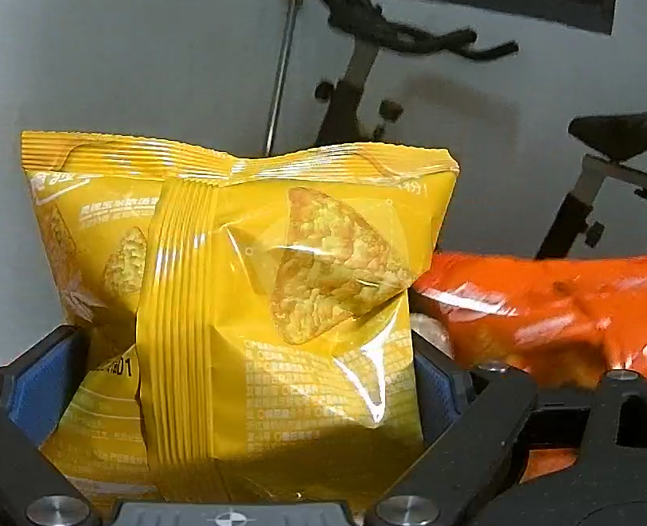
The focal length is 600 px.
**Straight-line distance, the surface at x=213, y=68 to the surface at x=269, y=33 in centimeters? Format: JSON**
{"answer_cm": 24.2}

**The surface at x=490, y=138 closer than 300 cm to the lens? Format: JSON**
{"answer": true}

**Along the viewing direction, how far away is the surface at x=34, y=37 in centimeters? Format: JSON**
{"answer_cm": 99.4}

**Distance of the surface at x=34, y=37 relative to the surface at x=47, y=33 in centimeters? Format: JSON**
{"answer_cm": 3.0}

